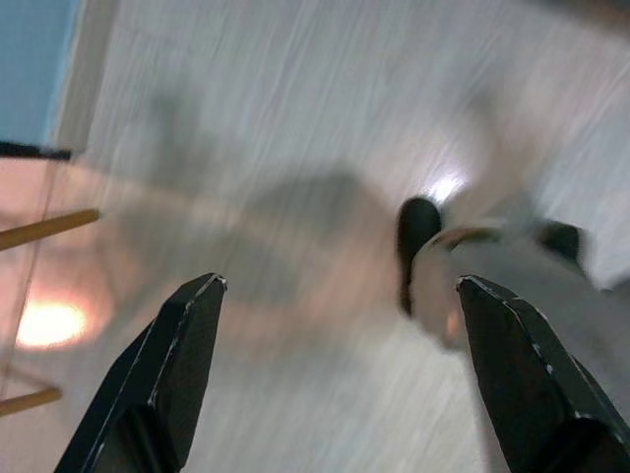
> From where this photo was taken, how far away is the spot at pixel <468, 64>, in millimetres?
578 mm
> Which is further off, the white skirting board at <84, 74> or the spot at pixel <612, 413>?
the white skirting board at <84, 74>
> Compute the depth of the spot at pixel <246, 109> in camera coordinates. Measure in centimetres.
61.9 cm
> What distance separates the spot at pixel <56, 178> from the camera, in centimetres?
66.6 cm
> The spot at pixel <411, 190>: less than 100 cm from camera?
yes
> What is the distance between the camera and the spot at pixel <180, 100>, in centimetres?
62.4 cm
